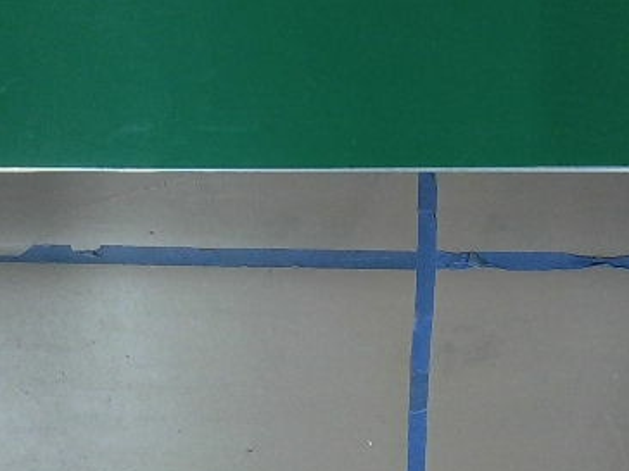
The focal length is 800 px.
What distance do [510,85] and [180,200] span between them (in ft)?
0.593

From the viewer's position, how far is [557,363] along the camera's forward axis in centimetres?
43.5

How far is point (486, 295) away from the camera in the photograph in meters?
0.431

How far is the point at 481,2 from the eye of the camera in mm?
347

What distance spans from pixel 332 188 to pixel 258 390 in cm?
11.9

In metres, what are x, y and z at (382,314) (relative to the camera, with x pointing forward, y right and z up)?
(0.434, 0.037, -0.043)

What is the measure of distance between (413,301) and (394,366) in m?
0.038

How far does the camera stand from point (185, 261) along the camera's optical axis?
432mm

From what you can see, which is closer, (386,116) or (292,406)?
(386,116)

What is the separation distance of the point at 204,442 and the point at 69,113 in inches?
7.79

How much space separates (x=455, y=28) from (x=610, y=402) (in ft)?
0.743

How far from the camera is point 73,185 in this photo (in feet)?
1.406

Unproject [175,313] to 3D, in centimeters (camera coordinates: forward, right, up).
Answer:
(43.6, -7.6, -4.3)

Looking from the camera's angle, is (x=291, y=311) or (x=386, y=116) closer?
(x=386, y=116)

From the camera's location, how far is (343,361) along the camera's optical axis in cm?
43.7

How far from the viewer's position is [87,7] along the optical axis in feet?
1.147

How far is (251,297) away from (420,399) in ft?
0.359

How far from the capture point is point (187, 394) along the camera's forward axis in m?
0.440

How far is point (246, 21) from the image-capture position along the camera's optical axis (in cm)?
34.9

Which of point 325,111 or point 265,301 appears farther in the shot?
point 265,301

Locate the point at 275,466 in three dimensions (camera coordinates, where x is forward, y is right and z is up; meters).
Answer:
(0.444, -0.022, -0.131)
